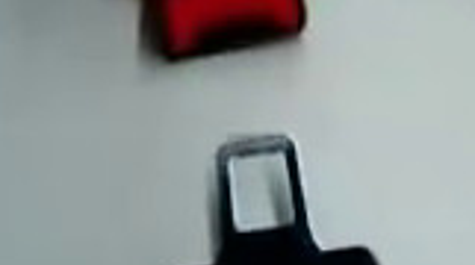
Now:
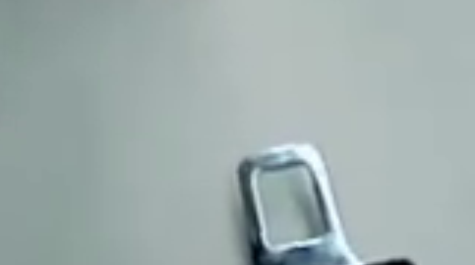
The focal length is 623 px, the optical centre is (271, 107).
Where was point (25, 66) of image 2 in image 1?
[389, 111]
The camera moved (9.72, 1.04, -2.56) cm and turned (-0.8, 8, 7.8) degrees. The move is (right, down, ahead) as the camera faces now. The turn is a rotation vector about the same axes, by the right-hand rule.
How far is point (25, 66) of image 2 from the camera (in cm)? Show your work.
Match in image 1: (389, 111)
Lens distortion: too large to triangulate
Depth by eye ~ 21.0 cm
